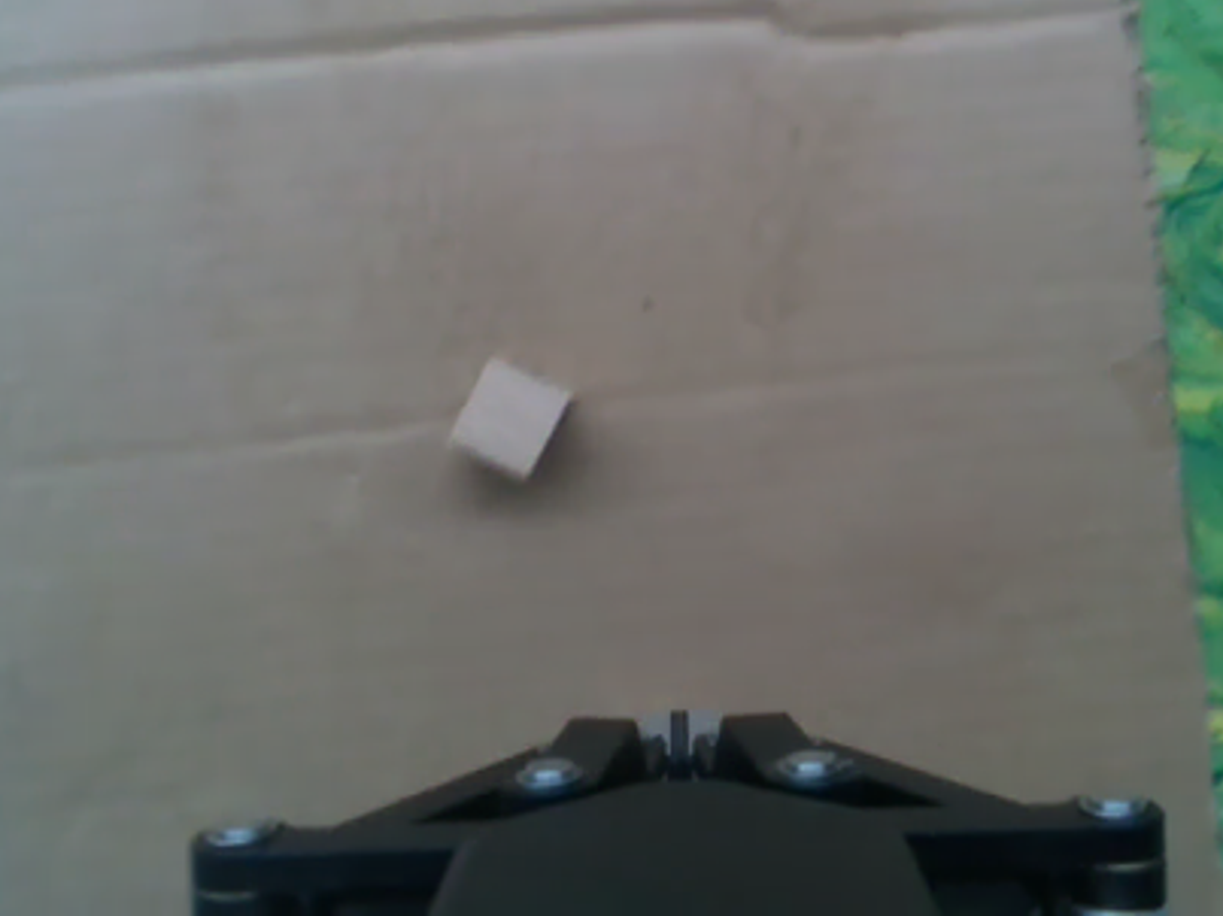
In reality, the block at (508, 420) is 19 mm wide.
